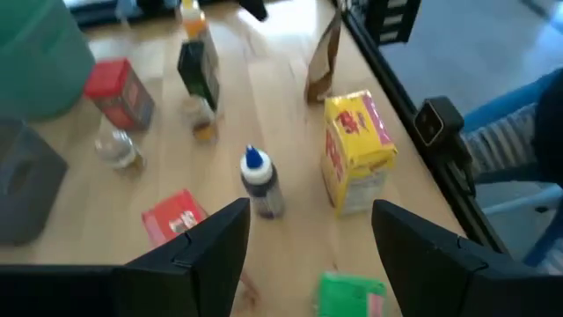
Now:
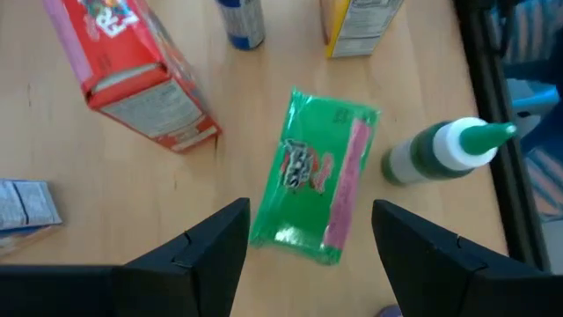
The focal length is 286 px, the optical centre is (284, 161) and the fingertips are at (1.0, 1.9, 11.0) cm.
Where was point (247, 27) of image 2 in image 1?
[271, 206]
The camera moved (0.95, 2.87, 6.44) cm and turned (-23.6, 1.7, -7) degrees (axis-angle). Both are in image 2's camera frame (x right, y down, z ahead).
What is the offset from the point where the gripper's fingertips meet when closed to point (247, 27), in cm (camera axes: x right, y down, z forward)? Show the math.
Same point in image 1: (271, 206)
Lens distortion: small
Without the rotation = (271, 206) rotated by (23.6, -1.7, 7) degrees = (264, 84)
Disparity in y = 84 - 27 = 57 px
Pixels from centre = 84 - 161 = -77 px
Depth = (focal length * move down - pixels from centre * move ahead) / disparity = (286 * 2.87 - (-77) * 6.44) / 57 = (820.82 - (-495.88)) / 57 = 1316.7 / 57 = 23.1 cm
Right of the camera = (x - centre x) * depth / focal length = (247 - 284) * 23.1 / 286 = -3.0 cm
Down from the camera = (y - centre y) * depth / focal length = (27 - 161) * 23.1 / 286 = -10.8 cm
Offset = (right, down, depth) - fingertips = (-3.0, -10.8, 23.1) - (1.0, 1.9, 11.0) = (-4.0, -12.7, 12.1) cm
Is that point where the fingertips would close? no
